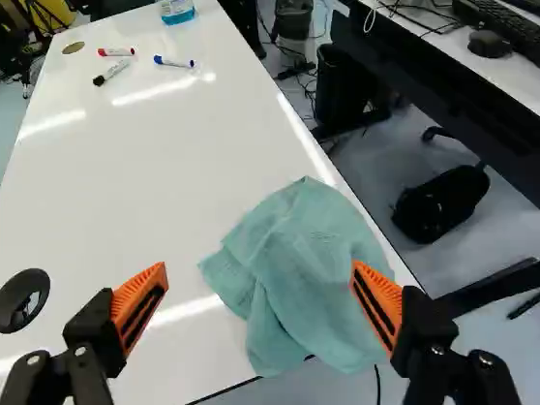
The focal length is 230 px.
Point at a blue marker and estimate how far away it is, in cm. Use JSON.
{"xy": [160, 59], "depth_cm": 59.9}
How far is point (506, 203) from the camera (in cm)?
113.2
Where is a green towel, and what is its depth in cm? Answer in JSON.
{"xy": [280, 269], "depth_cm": 20.9}
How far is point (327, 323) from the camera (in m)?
0.211
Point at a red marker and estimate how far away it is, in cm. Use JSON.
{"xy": [104, 52], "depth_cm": 66.2}
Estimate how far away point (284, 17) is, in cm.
165.5
